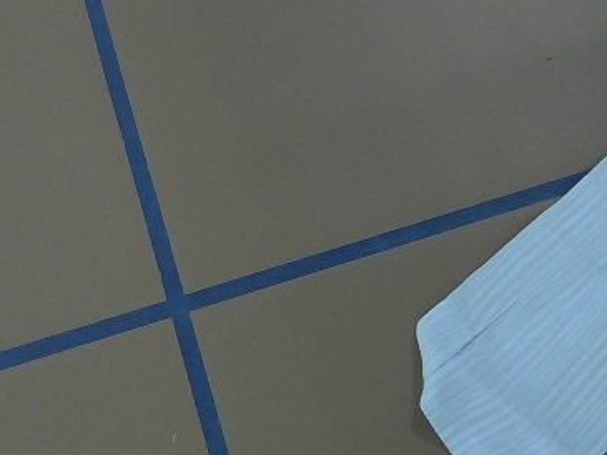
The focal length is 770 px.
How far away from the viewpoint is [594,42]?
47.8 cm

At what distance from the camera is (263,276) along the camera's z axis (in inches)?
17.12

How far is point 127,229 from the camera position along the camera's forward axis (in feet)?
1.447

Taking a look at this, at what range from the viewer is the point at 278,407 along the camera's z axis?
0.415 meters

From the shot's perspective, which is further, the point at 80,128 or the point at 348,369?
the point at 80,128

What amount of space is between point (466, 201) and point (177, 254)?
16.9 centimetres

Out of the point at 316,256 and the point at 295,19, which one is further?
the point at 295,19

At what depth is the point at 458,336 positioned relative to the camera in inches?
16.57

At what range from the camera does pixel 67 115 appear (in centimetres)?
46.1

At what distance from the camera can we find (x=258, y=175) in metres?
0.451

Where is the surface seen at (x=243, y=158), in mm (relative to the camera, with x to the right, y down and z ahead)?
(-35, -41, 454)

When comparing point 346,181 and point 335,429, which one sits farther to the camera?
point 346,181

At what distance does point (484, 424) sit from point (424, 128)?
173 mm

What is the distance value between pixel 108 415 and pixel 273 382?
0.291 feet

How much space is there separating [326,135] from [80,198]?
147mm

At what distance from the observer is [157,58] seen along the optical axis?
18.55 inches

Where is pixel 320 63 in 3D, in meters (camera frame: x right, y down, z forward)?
(0.010, -0.100, 0.472)

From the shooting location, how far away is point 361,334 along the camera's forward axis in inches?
16.77

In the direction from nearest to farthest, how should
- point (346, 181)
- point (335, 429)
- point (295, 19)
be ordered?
point (335, 429) → point (346, 181) → point (295, 19)

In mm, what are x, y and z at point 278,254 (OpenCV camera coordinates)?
(-14, 16, 438)

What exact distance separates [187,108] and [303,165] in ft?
0.256

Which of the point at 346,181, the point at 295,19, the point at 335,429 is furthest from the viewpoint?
the point at 295,19

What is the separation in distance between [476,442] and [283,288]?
13.2cm
